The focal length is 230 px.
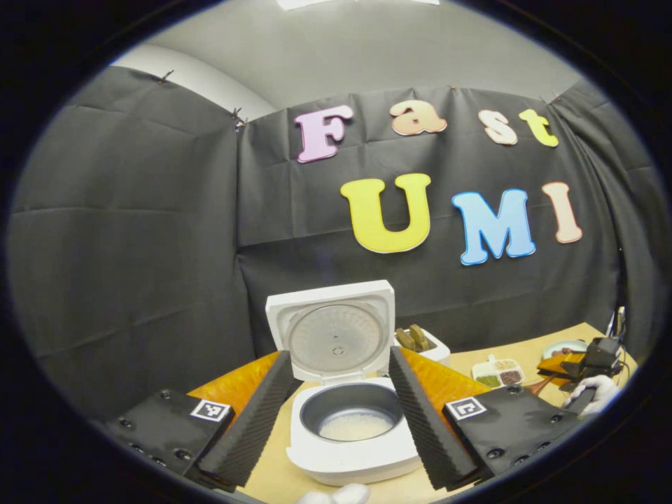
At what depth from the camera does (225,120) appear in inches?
37.29

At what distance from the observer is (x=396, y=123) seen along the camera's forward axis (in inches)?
33.15

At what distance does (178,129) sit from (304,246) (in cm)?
86.5

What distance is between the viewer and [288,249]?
0.96 metres

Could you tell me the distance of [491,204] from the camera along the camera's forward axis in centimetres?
74.4

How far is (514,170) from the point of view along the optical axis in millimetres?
699

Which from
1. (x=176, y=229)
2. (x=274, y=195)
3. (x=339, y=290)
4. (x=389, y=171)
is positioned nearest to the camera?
(x=339, y=290)

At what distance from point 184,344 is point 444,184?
48.37 inches

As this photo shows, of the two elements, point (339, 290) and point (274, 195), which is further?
point (274, 195)

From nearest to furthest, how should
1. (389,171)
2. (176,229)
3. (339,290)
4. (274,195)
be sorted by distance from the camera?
(339,290), (176,229), (389,171), (274,195)

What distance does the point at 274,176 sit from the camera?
3.235ft

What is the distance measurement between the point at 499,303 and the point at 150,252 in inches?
53.70

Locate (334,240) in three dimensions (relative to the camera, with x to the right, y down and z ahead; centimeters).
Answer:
(-0.4, -5.4, 91.4)

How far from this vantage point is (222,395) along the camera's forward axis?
78mm

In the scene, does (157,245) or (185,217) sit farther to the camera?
(185,217)

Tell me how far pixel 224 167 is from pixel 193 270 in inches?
23.89

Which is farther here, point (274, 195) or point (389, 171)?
point (274, 195)

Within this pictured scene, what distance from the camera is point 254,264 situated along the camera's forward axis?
98.4cm

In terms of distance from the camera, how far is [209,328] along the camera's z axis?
0.74 m

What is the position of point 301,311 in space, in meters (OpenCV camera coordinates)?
(-0.068, 0.132, 0.420)

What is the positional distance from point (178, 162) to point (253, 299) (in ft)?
2.57

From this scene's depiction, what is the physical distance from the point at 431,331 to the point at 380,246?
46.2 cm

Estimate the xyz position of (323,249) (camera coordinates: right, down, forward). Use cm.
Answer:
(-5.1, -1.2, 92.5)
